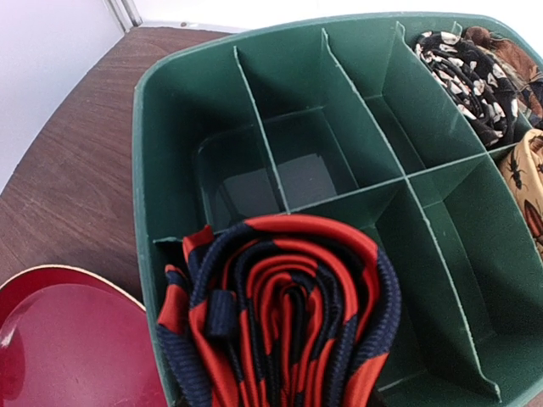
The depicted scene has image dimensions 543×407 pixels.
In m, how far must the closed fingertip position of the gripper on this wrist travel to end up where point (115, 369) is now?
0.15

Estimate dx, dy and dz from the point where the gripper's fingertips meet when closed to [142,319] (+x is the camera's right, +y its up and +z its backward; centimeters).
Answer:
(-9.4, -2.1, -7.7)

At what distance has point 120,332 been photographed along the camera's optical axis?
0.550ft

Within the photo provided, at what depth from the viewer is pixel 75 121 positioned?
10.12 inches

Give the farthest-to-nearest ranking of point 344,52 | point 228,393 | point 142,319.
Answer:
point 344,52
point 142,319
point 228,393

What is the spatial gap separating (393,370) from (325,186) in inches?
5.52

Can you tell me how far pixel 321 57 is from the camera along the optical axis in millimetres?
188

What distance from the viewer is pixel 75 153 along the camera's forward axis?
23.8 centimetres

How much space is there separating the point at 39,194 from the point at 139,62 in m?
0.19

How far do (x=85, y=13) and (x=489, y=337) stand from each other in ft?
2.00

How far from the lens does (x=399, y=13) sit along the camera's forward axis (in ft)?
0.56

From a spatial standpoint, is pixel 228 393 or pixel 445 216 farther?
pixel 445 216

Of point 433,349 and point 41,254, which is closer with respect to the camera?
point 433,349

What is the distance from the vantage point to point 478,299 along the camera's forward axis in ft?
0.56

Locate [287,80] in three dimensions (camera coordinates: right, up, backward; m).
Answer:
(0.006, 0.101, -0.203)

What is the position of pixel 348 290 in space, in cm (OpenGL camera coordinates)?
(1.6, -1.9, -6.4)

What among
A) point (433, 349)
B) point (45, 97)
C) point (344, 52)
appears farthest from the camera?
point (45, 97)

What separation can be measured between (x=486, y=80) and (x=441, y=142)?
0.251 ft

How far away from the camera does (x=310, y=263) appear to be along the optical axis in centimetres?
6.9

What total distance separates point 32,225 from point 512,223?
394 mm

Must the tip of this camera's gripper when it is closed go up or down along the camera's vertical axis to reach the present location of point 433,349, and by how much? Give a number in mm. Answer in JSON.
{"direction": "down", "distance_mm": 33}

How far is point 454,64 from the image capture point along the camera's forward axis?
0.630 ft

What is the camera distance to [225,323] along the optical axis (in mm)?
64

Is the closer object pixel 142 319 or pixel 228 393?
pixel 228 393

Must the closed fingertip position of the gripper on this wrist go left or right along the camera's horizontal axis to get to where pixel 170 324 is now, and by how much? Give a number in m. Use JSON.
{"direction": "left", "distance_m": 0.028}

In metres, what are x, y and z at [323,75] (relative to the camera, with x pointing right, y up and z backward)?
(0.034, 0.104, -0.199)

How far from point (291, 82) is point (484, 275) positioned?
20.6cm
